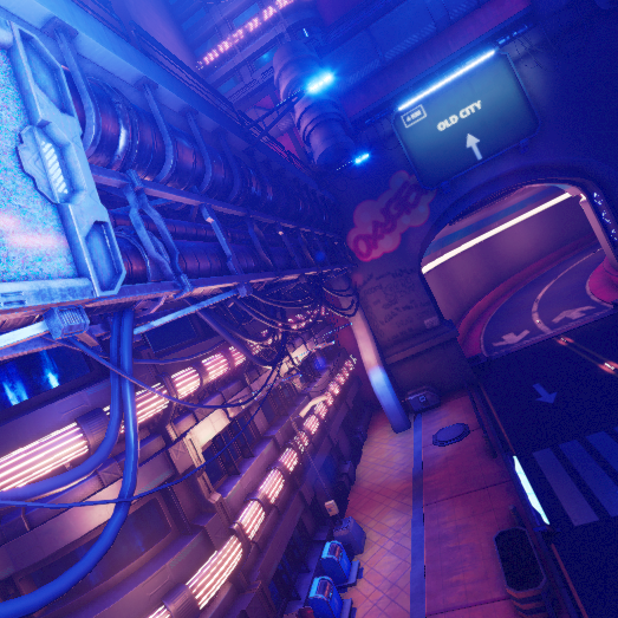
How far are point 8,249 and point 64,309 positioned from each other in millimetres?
1208

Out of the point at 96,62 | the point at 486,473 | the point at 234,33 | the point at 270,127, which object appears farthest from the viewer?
the point at 234,33

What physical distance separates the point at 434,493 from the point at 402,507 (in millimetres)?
1501

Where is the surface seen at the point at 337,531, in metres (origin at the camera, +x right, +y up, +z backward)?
(1.16, -8.80, -15.17)

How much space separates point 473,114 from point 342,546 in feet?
80.6

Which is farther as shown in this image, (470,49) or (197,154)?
(470,49)

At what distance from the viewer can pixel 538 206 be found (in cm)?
5582

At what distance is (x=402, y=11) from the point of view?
82.9ft

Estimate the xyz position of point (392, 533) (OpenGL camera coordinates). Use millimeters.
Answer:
(3353, -8858, -15031)

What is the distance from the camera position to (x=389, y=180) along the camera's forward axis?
25611 mm

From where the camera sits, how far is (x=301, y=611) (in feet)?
35.6

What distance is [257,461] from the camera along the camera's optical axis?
13907 mm

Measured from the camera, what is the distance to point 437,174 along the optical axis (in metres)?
24.1

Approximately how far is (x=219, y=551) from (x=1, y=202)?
9912 mm

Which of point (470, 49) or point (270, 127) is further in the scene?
point (470, 49)

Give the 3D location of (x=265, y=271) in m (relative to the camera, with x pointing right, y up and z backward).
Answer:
(-1.35, 1.21, -11.96)

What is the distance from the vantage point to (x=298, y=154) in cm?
2907

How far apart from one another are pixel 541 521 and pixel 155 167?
15.1 meters

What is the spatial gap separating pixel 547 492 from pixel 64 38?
1802 cm

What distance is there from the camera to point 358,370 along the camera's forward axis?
30109 mm

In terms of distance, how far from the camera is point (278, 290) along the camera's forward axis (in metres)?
13.7

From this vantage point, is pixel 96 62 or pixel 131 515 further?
pixel 131 515

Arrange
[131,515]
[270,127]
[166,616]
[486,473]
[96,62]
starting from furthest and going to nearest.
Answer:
1. [486,473]
2. [270,127]
3. [131,515]
4. [166,616]
5. [96,62]
